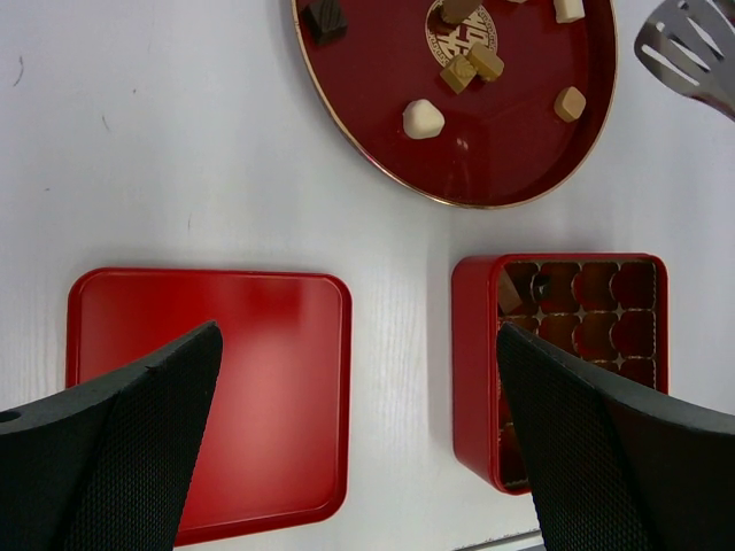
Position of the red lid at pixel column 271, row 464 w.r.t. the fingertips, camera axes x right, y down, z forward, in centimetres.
(-6.8, 11.8, 17.9)

